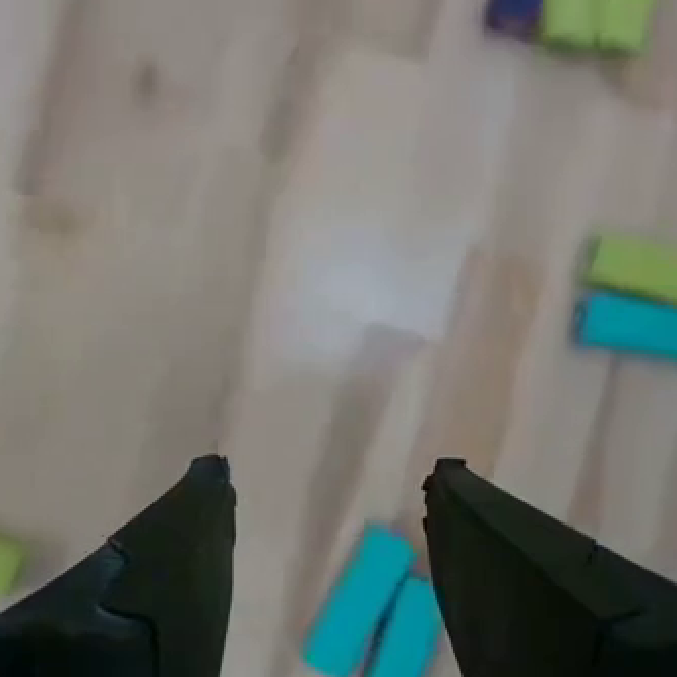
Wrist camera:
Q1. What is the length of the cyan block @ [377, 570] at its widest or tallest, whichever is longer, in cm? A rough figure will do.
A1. 8 cm

